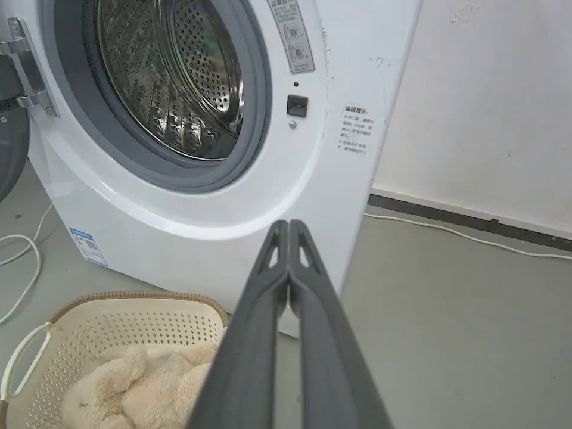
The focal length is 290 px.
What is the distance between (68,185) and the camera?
0.565 metres

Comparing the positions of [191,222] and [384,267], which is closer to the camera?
[191,222]

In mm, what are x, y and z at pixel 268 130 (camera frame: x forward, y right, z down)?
(383, -23, -108)

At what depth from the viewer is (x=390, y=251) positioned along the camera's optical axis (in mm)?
854

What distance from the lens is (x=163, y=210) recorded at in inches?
20.98

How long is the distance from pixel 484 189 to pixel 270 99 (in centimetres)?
76.1

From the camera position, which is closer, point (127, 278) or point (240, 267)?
point (240, 267)

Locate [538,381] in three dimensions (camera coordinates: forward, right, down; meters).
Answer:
(0.578, 0.535, 0.351)

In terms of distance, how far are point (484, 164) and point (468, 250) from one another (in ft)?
0.814

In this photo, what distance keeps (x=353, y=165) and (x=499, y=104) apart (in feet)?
2.043

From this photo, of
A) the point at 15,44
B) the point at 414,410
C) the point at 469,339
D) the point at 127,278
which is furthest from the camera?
the point at 127,278

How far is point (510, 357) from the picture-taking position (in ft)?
2.023

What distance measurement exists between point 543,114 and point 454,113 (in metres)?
0.196

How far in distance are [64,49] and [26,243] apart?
0.663 meters

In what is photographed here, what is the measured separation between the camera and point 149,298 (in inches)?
20.56

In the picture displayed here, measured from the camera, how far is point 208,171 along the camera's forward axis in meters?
0.475

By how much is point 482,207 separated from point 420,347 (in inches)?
19.14

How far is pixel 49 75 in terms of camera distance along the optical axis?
45.4 centimetres

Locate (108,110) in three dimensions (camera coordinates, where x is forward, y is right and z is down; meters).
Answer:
(0.513, -0.309, -0.180)

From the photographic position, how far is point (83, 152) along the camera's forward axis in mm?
526

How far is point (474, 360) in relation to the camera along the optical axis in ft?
2.010

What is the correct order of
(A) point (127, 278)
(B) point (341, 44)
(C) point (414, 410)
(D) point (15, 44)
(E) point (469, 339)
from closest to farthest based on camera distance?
(B) point (341, 44) < (D) point (15, 44) < (C) point (414, 410) < (E) point (469, 339) < (A) point (127, 278)

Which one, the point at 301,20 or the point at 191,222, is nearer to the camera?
the point at 301,20
